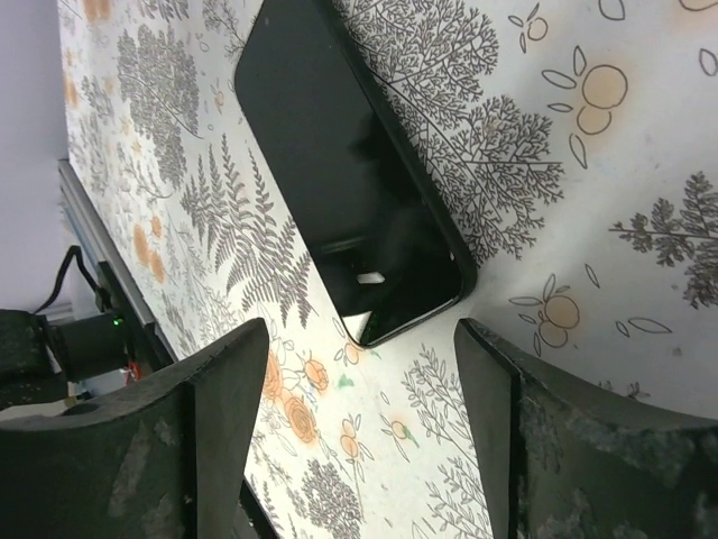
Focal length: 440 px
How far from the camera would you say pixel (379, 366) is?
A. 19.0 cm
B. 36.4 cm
A. 19.0 cm
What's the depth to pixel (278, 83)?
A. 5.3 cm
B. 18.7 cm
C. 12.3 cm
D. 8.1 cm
B. 18.7 cm
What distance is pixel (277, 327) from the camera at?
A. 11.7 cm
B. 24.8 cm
B. 24.8 cm
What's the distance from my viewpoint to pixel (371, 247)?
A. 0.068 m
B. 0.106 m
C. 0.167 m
C. 0.167 m
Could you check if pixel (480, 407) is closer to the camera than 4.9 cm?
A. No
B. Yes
A. No
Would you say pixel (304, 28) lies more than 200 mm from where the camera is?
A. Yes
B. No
B. No
